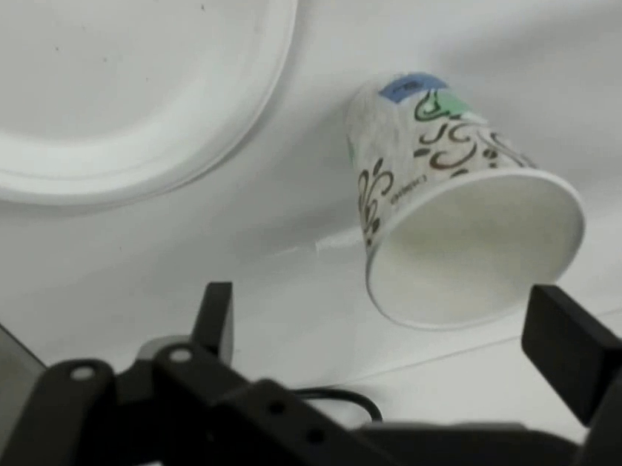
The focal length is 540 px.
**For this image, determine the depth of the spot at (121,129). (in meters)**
0.283 m

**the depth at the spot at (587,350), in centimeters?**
13.2 cm

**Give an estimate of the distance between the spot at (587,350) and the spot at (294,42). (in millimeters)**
197 mm

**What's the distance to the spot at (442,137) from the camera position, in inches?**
8.6 in

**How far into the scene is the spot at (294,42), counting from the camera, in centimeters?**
26.9 cm

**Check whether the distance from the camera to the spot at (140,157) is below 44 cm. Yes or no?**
Yes

